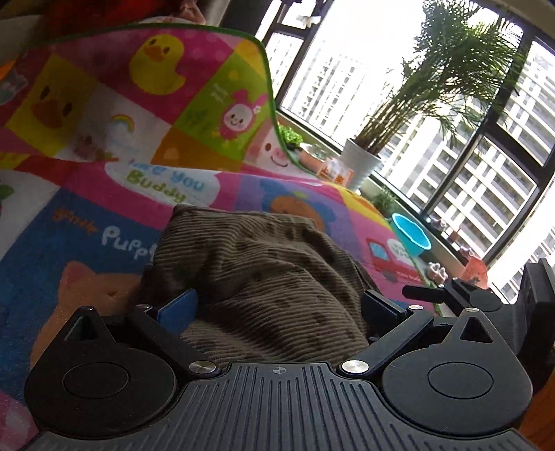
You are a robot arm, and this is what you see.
<question>i need the depth for the spot at (x=216, y=146)
In m, please.</question>
<answer>That's 0.54 m.</answer>
<question>What's the z-distance of the spot at (x=215, y=122) from the camera? In m, please.</question>
<answer>Close to 0.51 m.</answer>
<question>Is the spot at (x=147, y=134) nearer than 1 m to the camera or not? Answer yes or no.</question>
<answer>yes</answer>
<question>How much distance separates the camera from the spot at (x=364, y=167)? In m, please.</question>
<answer>It's 1.74 m away.</answer>
<question>Which object, the spot at (x=379, y=50) or the spot at (x=500, y=250), has more distance to the camera?</question>
<answer>The spot at (x=379, y=50), by depth.</answer>
<question>How much distance separates the camera from the spot at (x=440, y=225)? In m, please.</question>
<answer>Somewhere near 1.78 m.</answer>
<question>What distance separates the spot at (x=147, y=134) from the spot at (x=216, y=146)? In m, please.</question>
<answer>approx 0.16 m</answer>
<question>Compute the norm of the vector from the spot at (x=379, y=50) to the spot at (x=364, y=167). In m, please.</question>
<answer>It's about 1.20 m.</answer>
